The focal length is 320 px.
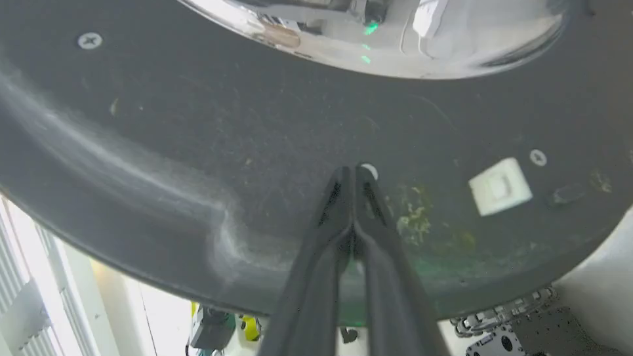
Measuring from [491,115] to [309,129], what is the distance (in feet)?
0.279

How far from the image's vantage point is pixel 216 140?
120 mm

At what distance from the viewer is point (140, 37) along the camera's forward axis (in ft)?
0.432

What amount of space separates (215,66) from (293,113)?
38 millimetres

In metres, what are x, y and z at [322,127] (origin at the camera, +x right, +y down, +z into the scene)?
(0.002, -0.020, 0.128)

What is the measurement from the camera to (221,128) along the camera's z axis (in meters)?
0.123

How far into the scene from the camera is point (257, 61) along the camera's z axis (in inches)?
5.39

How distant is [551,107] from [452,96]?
0.051 meters

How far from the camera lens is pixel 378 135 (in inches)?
5.14

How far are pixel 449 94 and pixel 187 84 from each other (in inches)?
4.45

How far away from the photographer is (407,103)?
13.8cm

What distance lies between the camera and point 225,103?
12.7cm

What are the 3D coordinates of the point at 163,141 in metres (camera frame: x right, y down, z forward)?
(-0.053, -0.013, 0.116)

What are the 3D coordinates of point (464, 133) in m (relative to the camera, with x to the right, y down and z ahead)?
(0.065, -0.020, 0.135)

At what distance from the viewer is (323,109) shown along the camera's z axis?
13.2cm

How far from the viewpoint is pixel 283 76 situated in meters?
0.135
